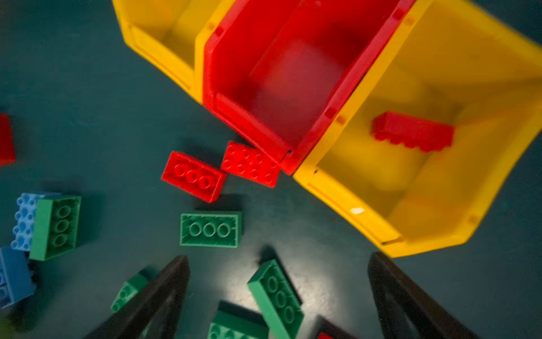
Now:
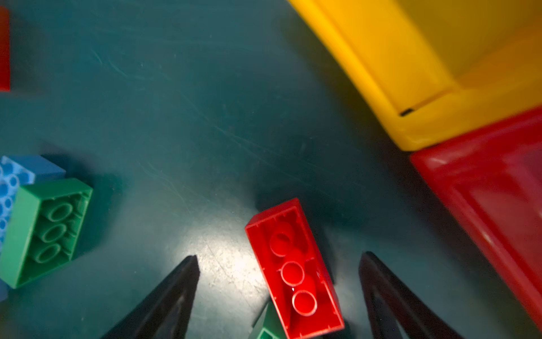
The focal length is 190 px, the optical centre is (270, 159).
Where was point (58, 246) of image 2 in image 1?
[65, 236]
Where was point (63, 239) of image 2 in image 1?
[67, 232]
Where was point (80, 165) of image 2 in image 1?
[69, 190]
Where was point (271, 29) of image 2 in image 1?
[156, 82]
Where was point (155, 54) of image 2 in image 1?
[101, 113]
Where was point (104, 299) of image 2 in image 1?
[101, 266]
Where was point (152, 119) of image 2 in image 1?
[107, 147]
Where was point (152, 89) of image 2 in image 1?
[103, 131]
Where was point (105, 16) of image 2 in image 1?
[69, 104]
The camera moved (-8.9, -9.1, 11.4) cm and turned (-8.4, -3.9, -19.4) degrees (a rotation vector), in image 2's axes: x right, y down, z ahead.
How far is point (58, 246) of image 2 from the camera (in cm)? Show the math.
In image 1: (65, 236)
Lens distortion: small
Without the rotation = (65, 236) rotated by (8.4, 3.9, 19.4) degrees = (87, 139)
Shift in y = 139 - 246 = -107 px
Pixels from centre = 139 - 159 = -20 px
Depth = (focal length * move down - pixels from centre * move ahead) / shift = (190 * (-9.1) - (-20) * 11.4) / (-107) = (-1729 - (-228)) / (-107) = -1501 / (-107) = 14.0 cm
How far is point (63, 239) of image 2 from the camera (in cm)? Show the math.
In image 1: (67, 232)
Lens distortion: small
Without the rotation = (67, 232) rotated by (8.4, 3.9, 19.4) degrees = (89, 136)
Shift in y = 136 - 239 = -103 px
Pixels from centre = 136 - 159 = -23 px
Depth = (focal length * move down - pixels from centre * move ahead) / shift = (190 * (-9.1) - (-23) * 11.4) / (-103) = (-1729 - (-262.2)) / (-103) = -1466.8 / (-103) = 14.2 cm
